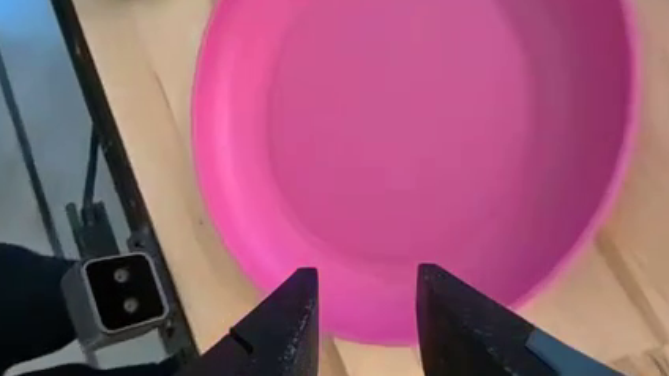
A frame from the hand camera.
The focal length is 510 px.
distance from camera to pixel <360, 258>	9.1 inches
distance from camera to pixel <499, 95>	8.1 inches
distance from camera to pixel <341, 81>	9.4 inches
